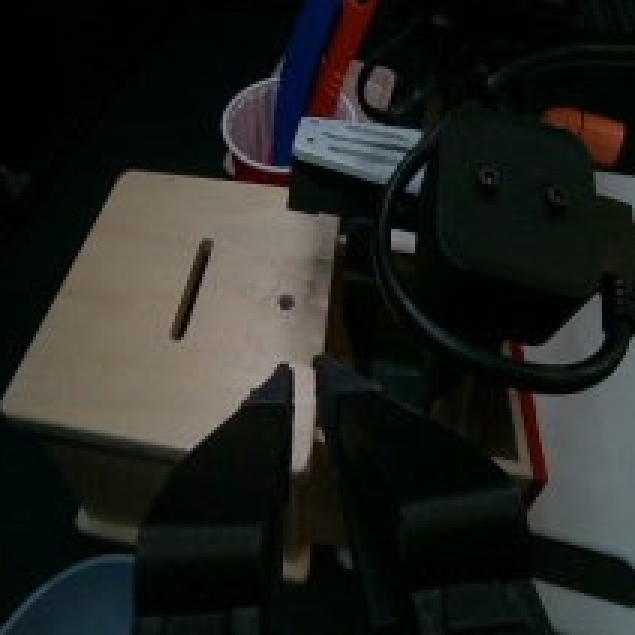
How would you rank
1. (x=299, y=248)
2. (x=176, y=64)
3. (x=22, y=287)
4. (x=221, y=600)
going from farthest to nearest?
(x=176, y=64), (x=22, y=287), (x=299, y=248), (x=221, y=600)

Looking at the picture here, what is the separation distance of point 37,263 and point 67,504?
17.8cm

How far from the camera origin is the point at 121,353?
0.731ft

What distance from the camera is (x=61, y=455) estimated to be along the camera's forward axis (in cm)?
22.8

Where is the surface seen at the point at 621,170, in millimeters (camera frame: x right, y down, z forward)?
(280, -102, 442)

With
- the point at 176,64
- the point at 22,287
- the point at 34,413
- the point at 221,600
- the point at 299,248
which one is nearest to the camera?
the point at 221,600

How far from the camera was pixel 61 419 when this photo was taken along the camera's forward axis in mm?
204

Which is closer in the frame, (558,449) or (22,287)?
(558,449)

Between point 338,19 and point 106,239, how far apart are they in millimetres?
186

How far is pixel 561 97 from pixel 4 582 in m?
0.576

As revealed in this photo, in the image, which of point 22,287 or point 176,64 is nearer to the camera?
point 22,287

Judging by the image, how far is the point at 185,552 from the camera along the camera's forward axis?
70 millimetres

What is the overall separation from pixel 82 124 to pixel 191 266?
313 mm

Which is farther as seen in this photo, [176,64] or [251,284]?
[176,64]

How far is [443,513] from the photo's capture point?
0.241 feet

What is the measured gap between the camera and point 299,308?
0.781 ft

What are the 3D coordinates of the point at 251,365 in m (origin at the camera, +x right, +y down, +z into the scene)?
(-0.031, 0.017, 0.220)

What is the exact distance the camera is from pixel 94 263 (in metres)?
0.253

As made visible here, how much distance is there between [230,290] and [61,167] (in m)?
0.309

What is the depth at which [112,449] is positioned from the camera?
206 millimetres

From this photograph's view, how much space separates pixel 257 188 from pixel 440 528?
0.772ft

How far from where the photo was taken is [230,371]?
21.8 cm

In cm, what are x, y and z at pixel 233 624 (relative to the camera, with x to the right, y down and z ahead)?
(-1.2, 3.4, 6.9)
